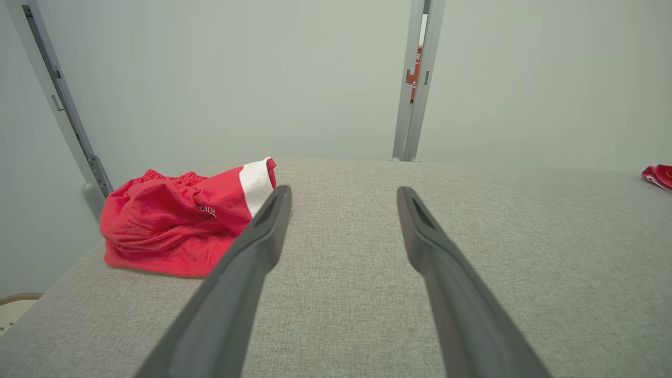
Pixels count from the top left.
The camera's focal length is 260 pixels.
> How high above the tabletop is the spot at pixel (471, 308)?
153 mm
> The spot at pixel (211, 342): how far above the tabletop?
152 mm
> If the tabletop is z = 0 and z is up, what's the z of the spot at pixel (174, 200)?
57 mm
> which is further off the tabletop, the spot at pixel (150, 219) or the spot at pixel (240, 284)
the spot at pixel (240, 284)
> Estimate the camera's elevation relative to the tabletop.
209 mm
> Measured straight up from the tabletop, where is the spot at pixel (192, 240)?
17 mm
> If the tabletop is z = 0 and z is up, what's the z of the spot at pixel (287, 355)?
0 mm
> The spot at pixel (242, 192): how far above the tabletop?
62 mm
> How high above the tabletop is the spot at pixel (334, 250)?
0 mm
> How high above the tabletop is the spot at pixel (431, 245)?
152 mm
